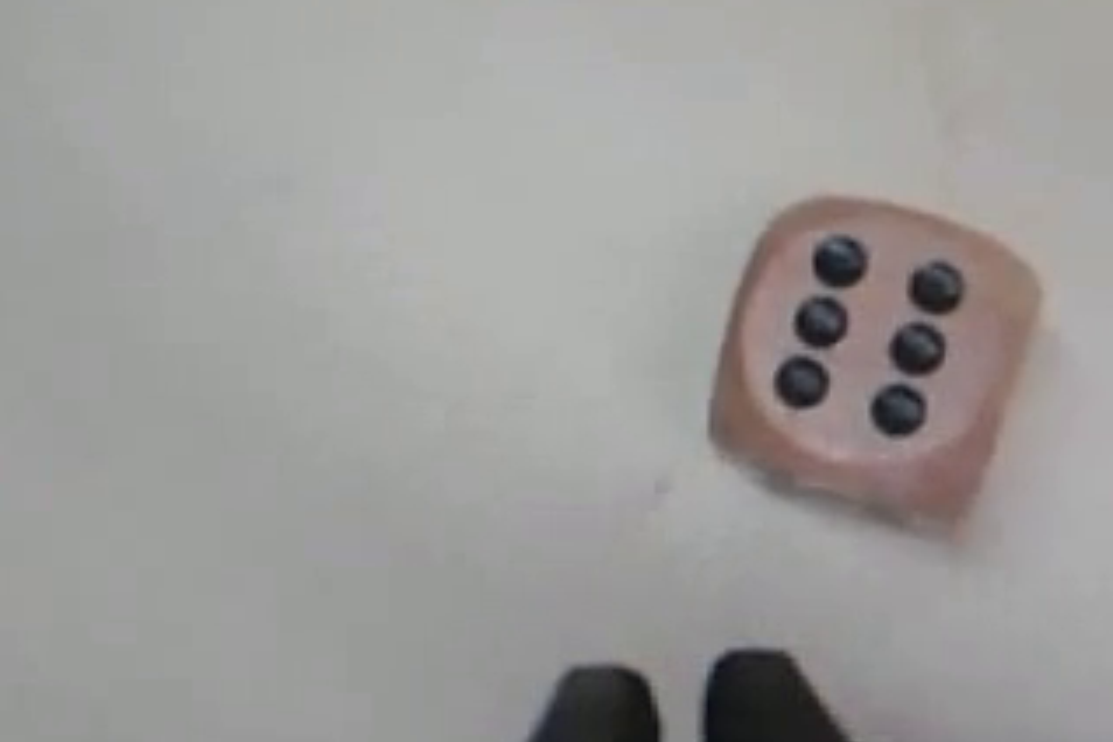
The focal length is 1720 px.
How far off is the die at (880, 323) from whoever took this picture? -> about 17.1 centimeters
Looking at the die at (880, 323), how wide is it? -> about 2.8 centimeters
